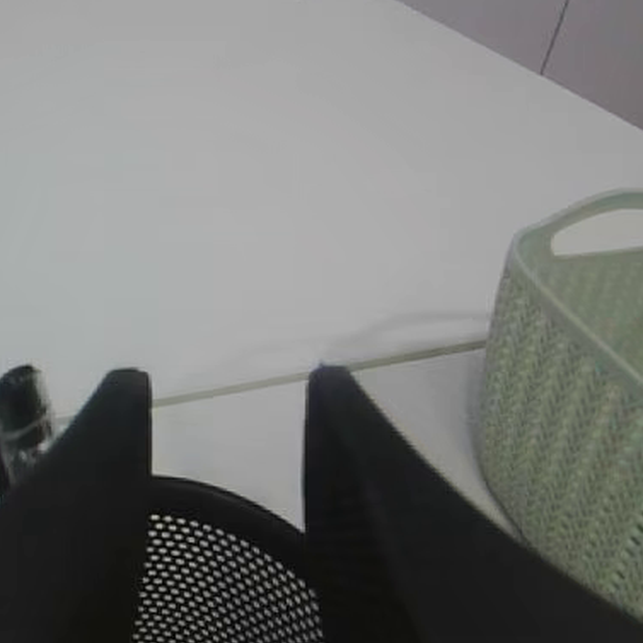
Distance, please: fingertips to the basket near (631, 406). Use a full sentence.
Right now, the basket is 0.161 meters from the gripper tips.
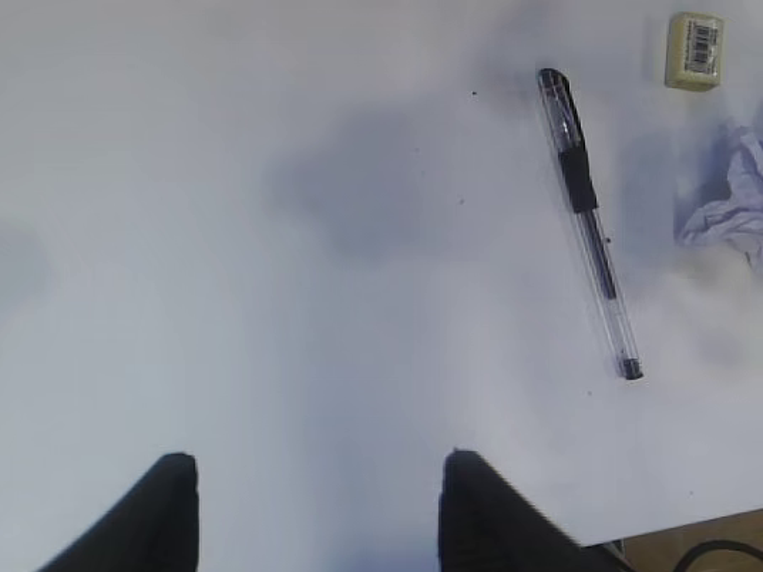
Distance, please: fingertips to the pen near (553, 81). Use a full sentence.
Right now, the pen is 0.274 meters from the gripper tips.
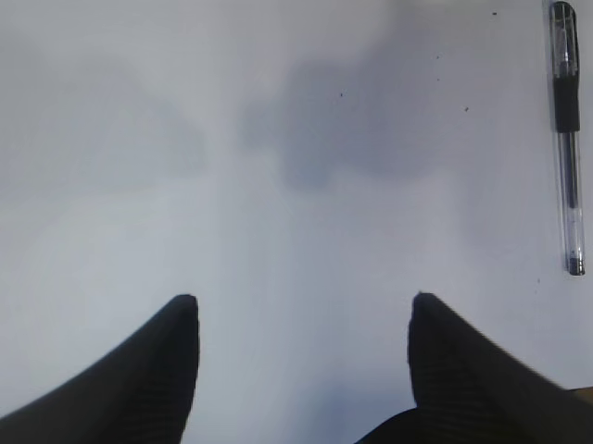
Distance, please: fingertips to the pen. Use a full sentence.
Right now, the pen is 0.224 meters from the gripper tips.
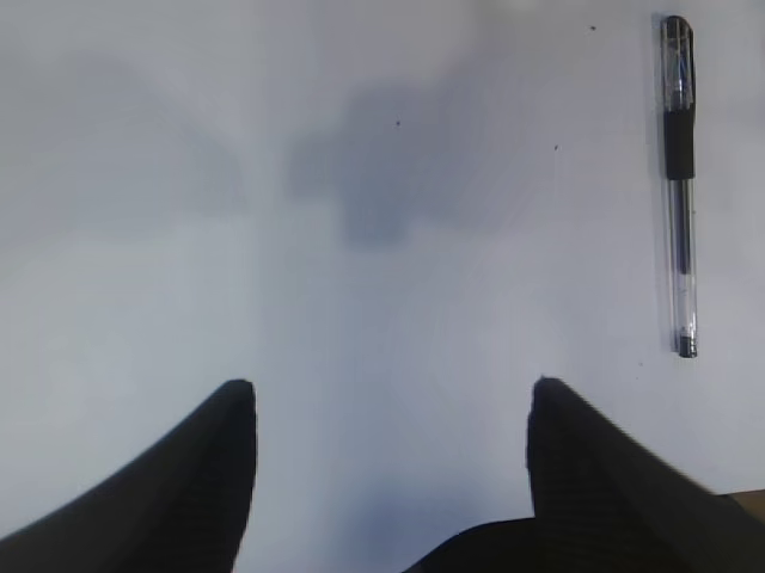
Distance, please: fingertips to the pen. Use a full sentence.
Right now, the pen is 0.214 meters from the gripper tips.
